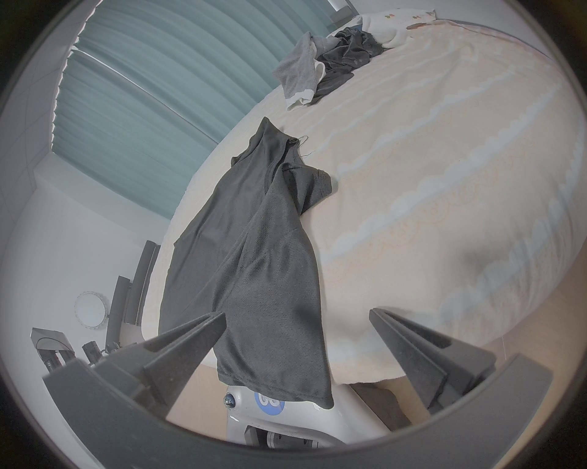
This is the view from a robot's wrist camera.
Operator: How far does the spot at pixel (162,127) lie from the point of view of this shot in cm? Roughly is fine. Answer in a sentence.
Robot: The spot at pixel (162,127) appears at a camera distance of 116 cm.
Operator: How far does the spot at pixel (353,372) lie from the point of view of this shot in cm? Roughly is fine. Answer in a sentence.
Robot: The spot at pixel (353,372) appears at a camera distance of 8 cm.
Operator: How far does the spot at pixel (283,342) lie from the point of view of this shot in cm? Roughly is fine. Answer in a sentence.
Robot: The spot at pixel (283,342) appears at a camera distance of 12 cm.
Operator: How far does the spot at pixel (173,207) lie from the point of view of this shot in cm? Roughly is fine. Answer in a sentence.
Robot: The spot at pixel (173,207) appears at a camera distance of 207 cm.
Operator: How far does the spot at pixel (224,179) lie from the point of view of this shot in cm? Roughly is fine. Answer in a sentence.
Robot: The spot at pixel (224,179) appears at a camera distance of 38 cm.
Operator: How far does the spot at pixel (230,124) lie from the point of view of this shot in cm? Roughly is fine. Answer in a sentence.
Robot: The spot at pixel (230,124) appears at a camera distance of 133 cm.
